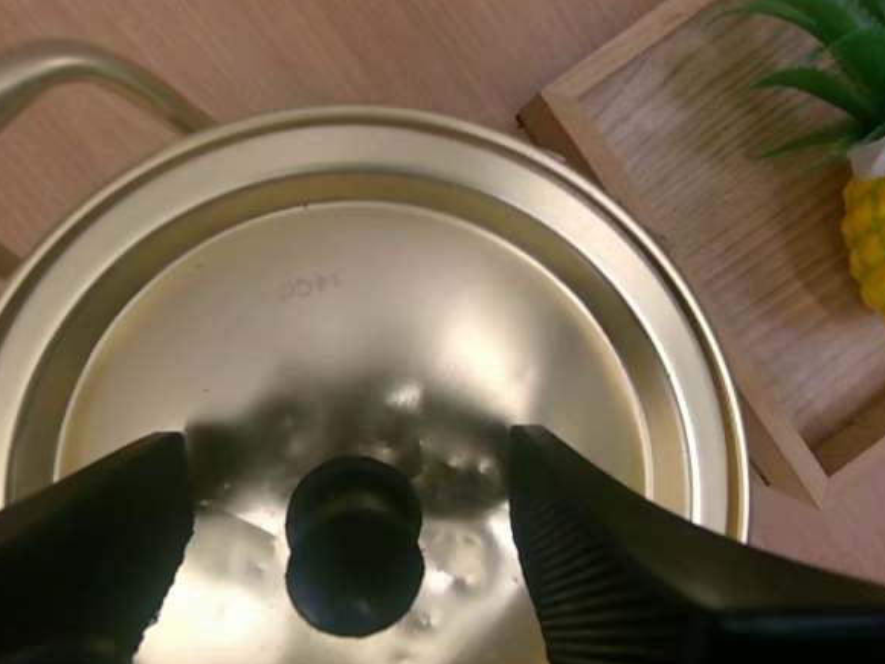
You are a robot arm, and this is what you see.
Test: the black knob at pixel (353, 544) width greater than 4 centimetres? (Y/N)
N.

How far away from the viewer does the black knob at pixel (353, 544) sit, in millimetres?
Roughly 99 millimetres from the viewpoint.

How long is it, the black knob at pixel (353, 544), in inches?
Best guess, 1.3 inches.

